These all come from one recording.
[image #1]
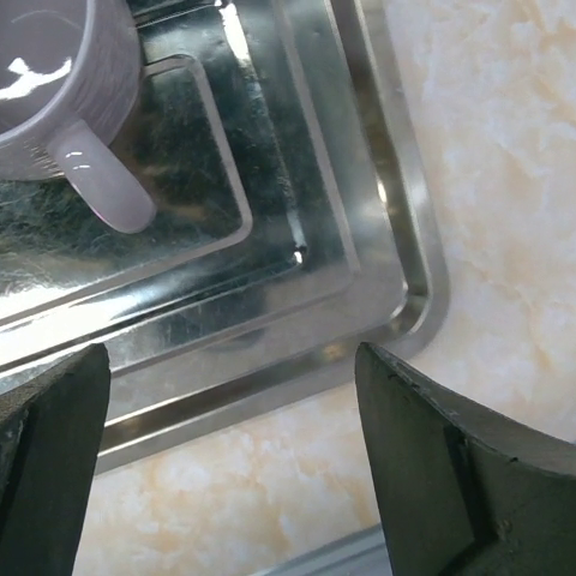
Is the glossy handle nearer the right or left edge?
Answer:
Left.
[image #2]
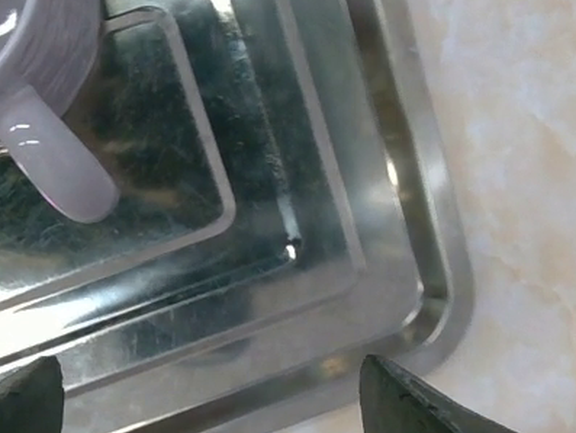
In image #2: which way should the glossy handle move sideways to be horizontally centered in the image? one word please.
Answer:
Right.
